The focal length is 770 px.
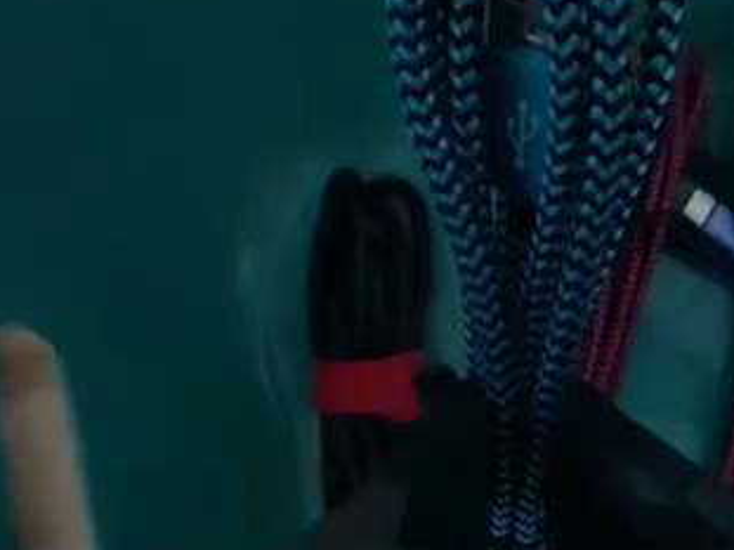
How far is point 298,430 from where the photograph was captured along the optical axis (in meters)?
0.21

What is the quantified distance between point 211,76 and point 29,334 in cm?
6.3

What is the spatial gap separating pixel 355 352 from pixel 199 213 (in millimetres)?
52

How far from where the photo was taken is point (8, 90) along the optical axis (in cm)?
13.9

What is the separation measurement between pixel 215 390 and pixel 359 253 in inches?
1.99

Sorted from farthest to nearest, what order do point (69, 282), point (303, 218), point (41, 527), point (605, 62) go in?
point (303, 218) > point (69, 282) > point (41, 527) > point (605, 62)

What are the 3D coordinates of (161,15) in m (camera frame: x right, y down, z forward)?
(-0.037, -0.048, 0.146)

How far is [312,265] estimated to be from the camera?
0.21 metres

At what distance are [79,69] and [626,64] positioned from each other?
0.11 metres

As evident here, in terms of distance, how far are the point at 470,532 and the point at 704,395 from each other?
0.522ft

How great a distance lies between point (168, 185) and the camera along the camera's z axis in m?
0.18

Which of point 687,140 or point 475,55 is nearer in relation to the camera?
point 475,55

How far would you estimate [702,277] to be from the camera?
20.3cm

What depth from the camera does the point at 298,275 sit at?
21.7 cm

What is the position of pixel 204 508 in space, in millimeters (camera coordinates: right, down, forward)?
(-38, 56, 187)

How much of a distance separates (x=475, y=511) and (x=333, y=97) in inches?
5.52

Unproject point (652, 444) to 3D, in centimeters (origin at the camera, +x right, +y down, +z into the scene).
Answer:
(3.1, 1.8, 7.9)

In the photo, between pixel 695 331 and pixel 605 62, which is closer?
pixel 605 62

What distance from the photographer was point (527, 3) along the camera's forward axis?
0.243ft

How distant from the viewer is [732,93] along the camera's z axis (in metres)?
0.20

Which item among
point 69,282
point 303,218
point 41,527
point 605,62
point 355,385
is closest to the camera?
point 605,62

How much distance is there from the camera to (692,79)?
0.650ft
